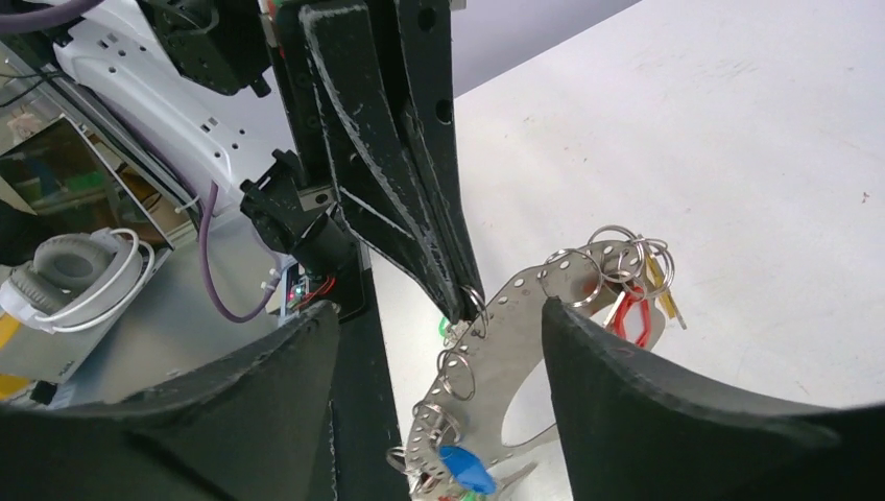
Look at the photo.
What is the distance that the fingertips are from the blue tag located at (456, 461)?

8.6 cm

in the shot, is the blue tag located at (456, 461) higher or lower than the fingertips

lower

